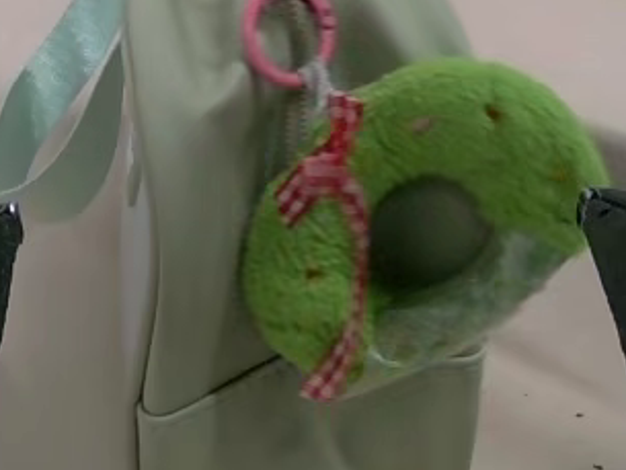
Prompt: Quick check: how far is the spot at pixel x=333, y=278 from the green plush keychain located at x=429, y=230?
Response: 0.8 in

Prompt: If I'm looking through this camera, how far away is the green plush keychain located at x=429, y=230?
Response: 6.2 in

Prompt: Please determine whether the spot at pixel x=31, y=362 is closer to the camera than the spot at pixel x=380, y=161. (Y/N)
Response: N

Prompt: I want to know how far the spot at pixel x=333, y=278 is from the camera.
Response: 6.1 in

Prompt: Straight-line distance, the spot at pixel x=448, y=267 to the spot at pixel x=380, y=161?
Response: 1.0 in

